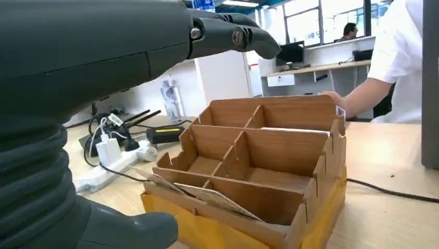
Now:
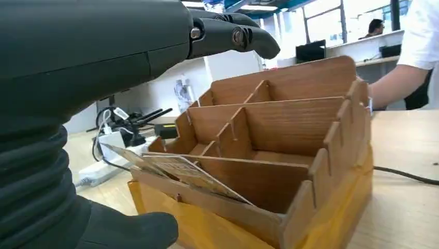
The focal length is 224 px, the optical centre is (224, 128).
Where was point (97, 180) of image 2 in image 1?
[96, 187]
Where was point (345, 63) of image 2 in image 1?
[328, 101]
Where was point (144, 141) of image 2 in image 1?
[138, 146]
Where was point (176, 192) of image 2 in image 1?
[193, 207]
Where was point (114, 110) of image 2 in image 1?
[109, 116]
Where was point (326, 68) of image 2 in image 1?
[313, 103]
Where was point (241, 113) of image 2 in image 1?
[242, 136]
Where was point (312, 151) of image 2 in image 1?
[301, 172]
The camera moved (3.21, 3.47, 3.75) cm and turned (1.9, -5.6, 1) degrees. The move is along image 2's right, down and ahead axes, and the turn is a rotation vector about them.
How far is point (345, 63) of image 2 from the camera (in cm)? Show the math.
Match in image 1: (328, 101)
Lens distortion: small
Corrected for the turn = (328, 101) rotated by (-1.9, 5.6, -1) degrees = (355, 105)
Shift in y = 105 − 63 = 42 px
Pixels from centre = 105 − 128 = -23 px
Depth = (focal length × move down − pixels from centre × move ahead) / shift = (224 × 3.47 − (-23) × 3.75) / 42 = (777.28 − (-86.25)) / 42 = 863.53 / 42 = 20.6 cm
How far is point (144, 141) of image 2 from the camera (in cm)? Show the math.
Match in image 1: (138, 146)
Lens distortion: small
Corrected for the turn = (138, 146) rotated by (-1.9, 5.6, -1) degrees = (162, 154)
Shift in x = 162 − 144 = 18 px
Pixels from centre = 162 − 224 = -62 px
Depth = (focal length × move right − pixels from centre × move ahead) / shift = (224 × 3.21 − (-62) × 3.75) / 18 = (719.04 − (-232.5)) / 18 = 951.54 / 18 = 52.9 cm
